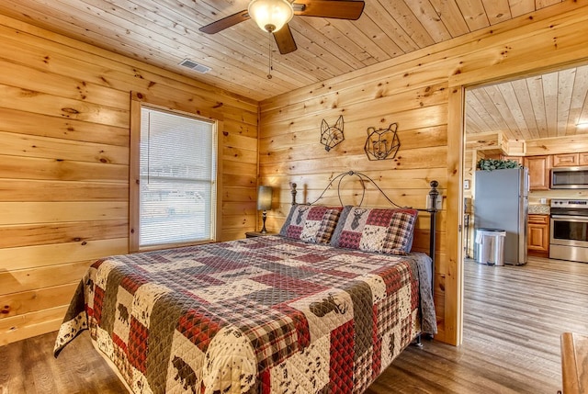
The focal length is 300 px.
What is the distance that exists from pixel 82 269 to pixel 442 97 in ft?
11.7

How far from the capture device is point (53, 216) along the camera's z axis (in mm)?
2537

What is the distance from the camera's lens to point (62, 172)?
2.58 m

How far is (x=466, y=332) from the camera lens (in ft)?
8.64

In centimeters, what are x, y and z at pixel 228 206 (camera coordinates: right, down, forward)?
(-86, 12, 387)

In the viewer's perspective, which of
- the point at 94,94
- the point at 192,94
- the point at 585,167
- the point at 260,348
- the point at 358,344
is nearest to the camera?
the point at 260,348

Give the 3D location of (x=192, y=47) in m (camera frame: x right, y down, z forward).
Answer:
(-0.93, -1.38, 2.71)

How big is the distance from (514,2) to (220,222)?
3.43 metres

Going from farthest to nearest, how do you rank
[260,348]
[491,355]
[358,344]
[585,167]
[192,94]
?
[585,167]
[192,94]
[491,355]
[358,344]
[260,348]

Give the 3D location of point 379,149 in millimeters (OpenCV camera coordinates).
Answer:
(861, -479, 2959)

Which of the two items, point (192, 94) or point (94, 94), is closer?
point (94, 94)

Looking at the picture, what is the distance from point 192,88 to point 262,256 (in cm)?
233

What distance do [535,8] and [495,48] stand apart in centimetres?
30

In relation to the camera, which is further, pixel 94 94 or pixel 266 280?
pixel 94 94

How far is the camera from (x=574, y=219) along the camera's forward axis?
17.9ft

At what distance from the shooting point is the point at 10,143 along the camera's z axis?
2.34m

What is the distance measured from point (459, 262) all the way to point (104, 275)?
103 inches

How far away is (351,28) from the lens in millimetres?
2344

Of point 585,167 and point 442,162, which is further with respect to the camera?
point 585,167

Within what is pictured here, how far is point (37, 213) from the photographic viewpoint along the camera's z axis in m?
2.46

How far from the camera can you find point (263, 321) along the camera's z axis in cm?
109

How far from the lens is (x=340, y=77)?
3.27 metres

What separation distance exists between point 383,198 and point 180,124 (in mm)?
2407
